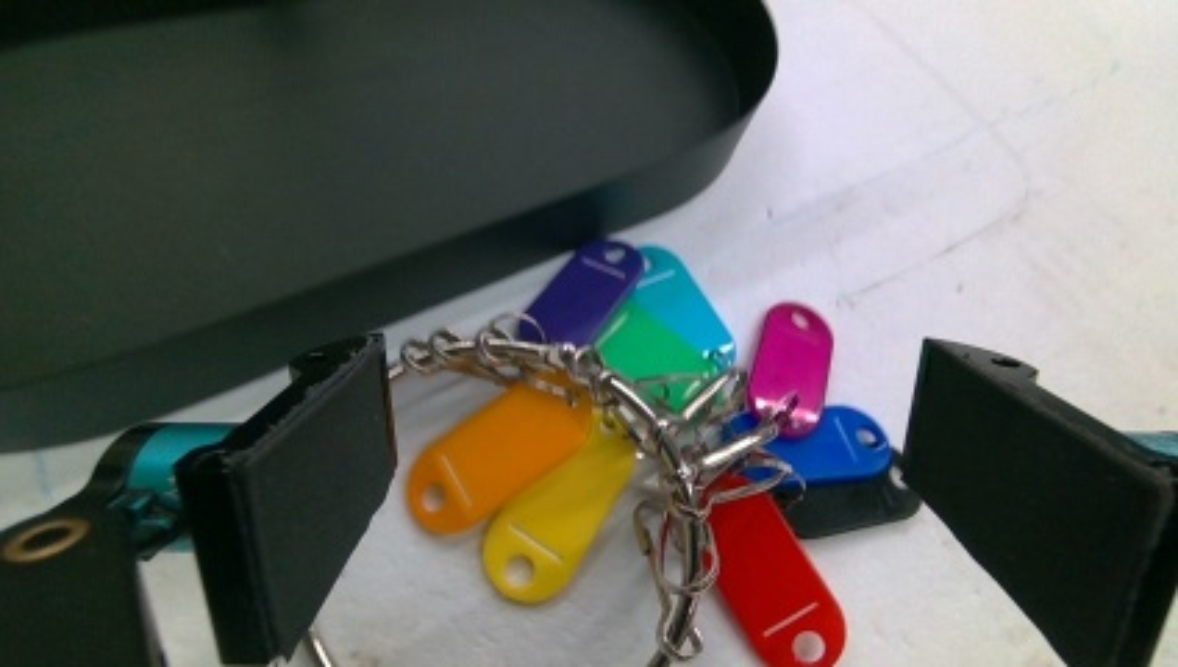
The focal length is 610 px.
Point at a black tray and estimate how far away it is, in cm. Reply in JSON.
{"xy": [287, 165], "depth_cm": 17.8}
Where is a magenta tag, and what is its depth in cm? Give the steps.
Location: (795, 348)
Opposite edges: (755, 362), (826, 377)
Span in pixels = √((826 - 755)² + (377 - 362)²) = 73 px
Physical span ≈ 2.1 cm
Distance = focal length · physical span / span in pixels = 610 · 2.1 / 73 = 17.5 cm
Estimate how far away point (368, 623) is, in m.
0.128
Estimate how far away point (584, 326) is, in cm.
16.4
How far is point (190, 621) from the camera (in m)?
0.119
